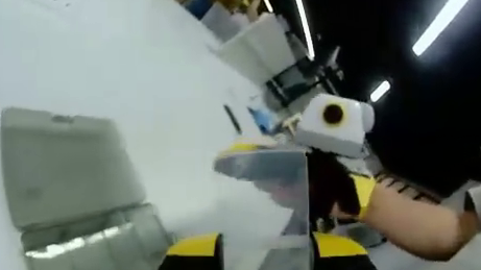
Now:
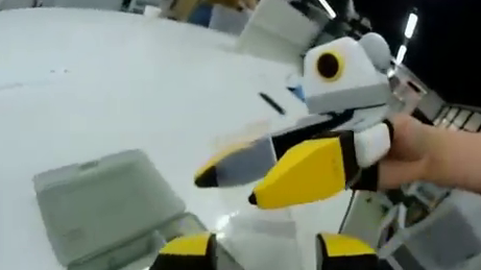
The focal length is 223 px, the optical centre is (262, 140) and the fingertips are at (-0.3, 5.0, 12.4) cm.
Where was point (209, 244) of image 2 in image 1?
[216, 246]
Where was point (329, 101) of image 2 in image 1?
[322, 141]
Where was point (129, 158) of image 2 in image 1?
[101, 127]
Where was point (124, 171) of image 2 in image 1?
[93, 138]
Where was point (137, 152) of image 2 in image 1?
[109, 123]
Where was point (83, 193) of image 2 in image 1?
[49, 148]
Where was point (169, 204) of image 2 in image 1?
[130, 190]
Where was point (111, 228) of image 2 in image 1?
[68, 197]
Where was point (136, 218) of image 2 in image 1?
[96, 194]
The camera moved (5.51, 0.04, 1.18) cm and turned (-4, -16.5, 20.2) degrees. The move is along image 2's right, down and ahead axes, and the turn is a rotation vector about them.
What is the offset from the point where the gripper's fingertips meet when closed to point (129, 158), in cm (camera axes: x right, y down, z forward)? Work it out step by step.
Same point in image 1: (101, 127)
Lens distortion: too large to triangulate
Depth by eye ≈ 26.3 cm
Right of the camera ≈ -18.1 cm
Down from the camera ≈ 2.6 cm
From the fingertips = (right, down, depth) - fingertips = (-18.1, 2.6, 26.3) - (-0.3, 5.0, 12.4) = (-17.8, -2.4, 13.9) cm
Is that point where the fingertips would close? no
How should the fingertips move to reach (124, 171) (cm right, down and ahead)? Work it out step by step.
Same point in image 1: (93, 138)
Lens distortion: too large to triangulate
Depth by eye ≈ 25.2 cm
Right of the camera ≈ -18.4 cm
Down from the camera ≈ 4.2 cm
From the fingertips = (right, down, depth) - fingertips = (-18.4, 4.2, 25.2) - (-0.3, 5.0, 12.4) = (-18.1, -0.8, 12.8) cm
Is that point where the fingertips would close? no
